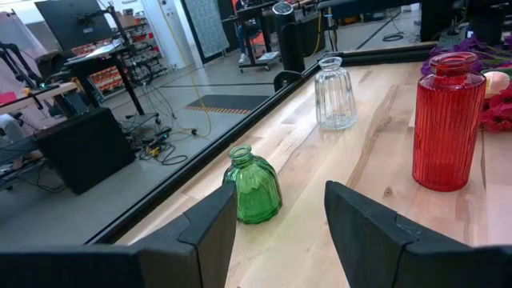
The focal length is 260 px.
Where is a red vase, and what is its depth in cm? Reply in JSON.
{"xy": [450, 89], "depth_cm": 21.9}
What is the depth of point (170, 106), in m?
3.829
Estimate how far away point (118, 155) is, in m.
2.471
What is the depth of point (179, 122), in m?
3.220
